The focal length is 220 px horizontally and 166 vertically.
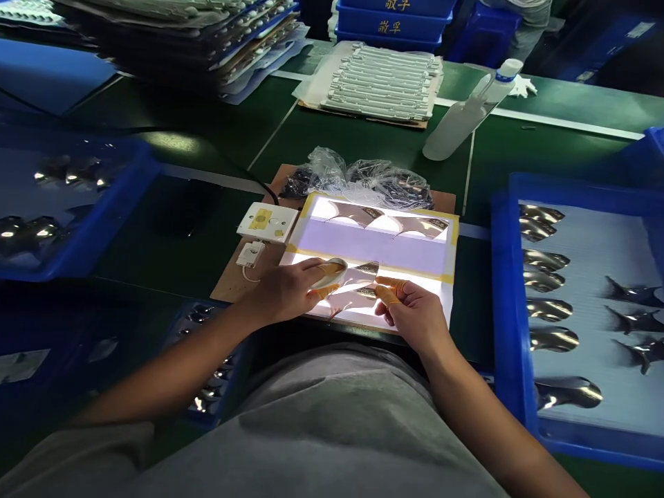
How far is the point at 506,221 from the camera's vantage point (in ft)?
1.345

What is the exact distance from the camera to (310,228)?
0.409 metres

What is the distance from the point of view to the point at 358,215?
40.4 centimetres

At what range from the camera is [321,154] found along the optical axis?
40.6 centimetres

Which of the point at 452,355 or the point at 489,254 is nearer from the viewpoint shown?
the point at 452,355

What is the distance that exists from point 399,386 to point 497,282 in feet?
0.960

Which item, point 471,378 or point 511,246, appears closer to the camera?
point 471,378

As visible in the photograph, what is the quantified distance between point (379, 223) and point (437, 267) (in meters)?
0.147

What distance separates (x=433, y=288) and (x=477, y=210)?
0.918ft

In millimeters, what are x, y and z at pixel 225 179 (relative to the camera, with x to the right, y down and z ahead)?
(-226, -197, 466)

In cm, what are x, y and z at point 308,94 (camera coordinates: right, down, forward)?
(-6.6, -56.6, 60.2)

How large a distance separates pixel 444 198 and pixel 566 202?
0.271 meters

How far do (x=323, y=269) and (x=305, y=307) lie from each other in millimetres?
68

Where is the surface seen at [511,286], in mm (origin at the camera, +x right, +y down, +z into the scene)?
(290, 79, 358)

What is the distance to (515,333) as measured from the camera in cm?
33.2

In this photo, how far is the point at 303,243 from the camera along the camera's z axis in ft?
1.359

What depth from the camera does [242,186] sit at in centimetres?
46.0

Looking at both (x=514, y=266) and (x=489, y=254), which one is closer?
(x=514, y=266)

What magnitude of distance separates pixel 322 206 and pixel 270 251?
15.1 cm

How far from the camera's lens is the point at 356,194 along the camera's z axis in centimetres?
39.9

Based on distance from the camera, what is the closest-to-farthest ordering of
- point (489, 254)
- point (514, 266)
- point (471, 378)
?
point (471, 378) → point (514, 266) → point (489, 254)

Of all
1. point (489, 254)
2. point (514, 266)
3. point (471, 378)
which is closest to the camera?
point (471, 378)

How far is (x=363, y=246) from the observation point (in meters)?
0.404
